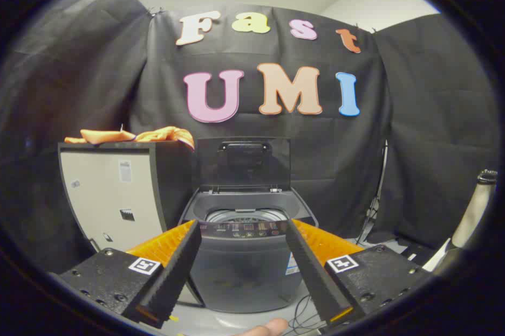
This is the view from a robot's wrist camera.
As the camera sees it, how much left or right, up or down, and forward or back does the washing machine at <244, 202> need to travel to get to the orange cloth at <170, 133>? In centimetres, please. Left: 20.6 cm, up: 26.7 cm, back: 15.2 cm
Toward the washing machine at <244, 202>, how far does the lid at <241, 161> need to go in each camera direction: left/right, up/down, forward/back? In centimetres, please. Right: 1.0 cm, down: 16.7 cm, back: 2.1 cm
